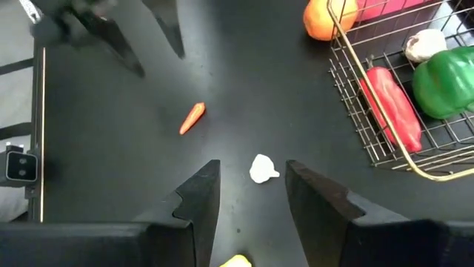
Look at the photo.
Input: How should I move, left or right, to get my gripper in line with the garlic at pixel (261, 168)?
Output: right
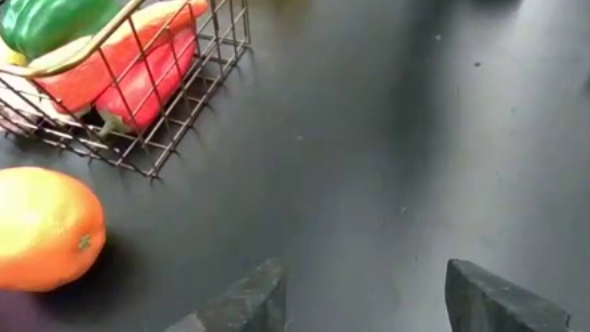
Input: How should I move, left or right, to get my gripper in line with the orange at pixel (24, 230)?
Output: left
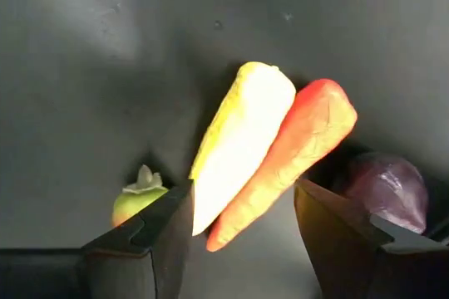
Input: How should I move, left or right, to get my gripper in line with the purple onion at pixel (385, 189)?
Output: right
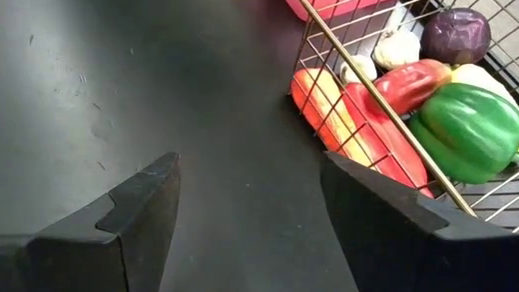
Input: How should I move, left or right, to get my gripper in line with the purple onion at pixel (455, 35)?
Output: right
